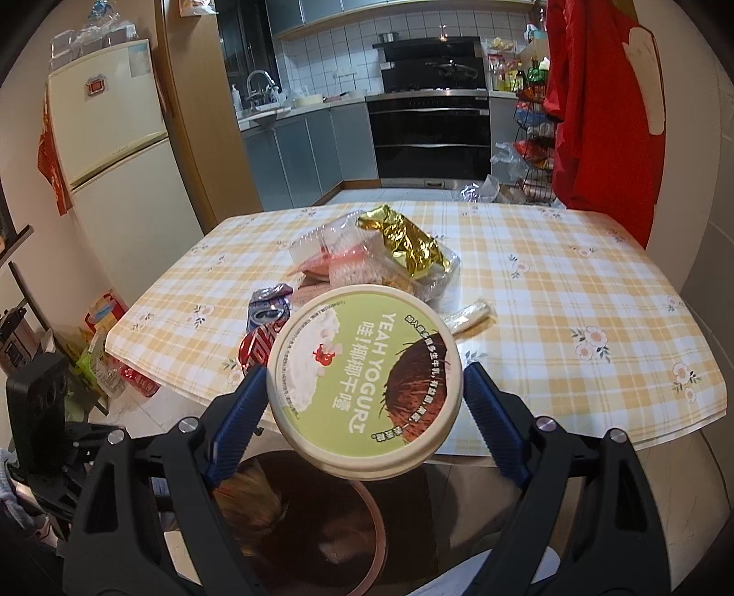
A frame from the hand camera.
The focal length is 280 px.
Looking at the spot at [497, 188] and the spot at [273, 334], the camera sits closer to the spot at [273, 334].
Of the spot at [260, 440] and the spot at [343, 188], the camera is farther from the spot at [343, 188].
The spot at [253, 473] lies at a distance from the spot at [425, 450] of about 387 mm.
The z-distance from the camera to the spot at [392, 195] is 2075 mm.
